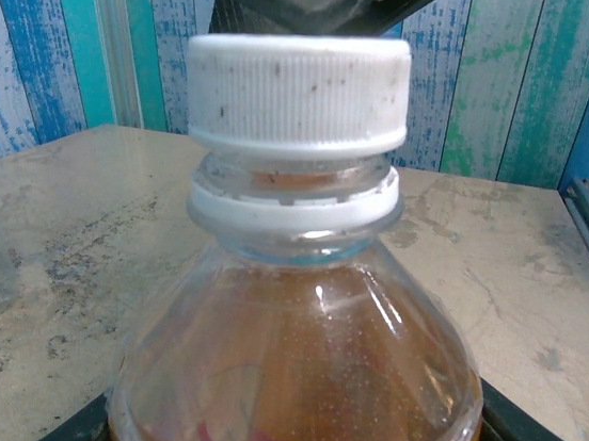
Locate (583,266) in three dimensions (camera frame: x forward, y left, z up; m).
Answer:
(0.361, -0.254, -0.041)

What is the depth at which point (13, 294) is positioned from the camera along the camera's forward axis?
0.301 m

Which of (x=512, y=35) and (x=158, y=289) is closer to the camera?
(x=158, y=289)

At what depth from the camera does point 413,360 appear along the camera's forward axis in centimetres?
7.4

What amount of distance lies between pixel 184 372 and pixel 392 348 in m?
0.036

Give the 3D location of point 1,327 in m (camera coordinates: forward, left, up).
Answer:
(0.270, 0.193, -0.071)

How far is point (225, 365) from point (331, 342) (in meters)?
0.018

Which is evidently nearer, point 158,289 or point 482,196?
point 158,289

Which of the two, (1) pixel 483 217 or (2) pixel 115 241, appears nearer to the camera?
(2) pixel 115 241

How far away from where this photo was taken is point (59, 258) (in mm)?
347

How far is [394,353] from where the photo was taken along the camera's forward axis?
7.3 cm

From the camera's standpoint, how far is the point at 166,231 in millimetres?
395

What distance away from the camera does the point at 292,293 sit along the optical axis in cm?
7.3

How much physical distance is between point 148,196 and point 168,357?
417mm

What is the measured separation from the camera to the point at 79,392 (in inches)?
8.97

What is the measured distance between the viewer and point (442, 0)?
0.530 meters

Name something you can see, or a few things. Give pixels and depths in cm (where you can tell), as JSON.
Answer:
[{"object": "bottle", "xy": [295, 368], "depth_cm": 6.8}, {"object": "white ribbed cap", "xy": [299, 85]}]

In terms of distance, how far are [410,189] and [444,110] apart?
157mm
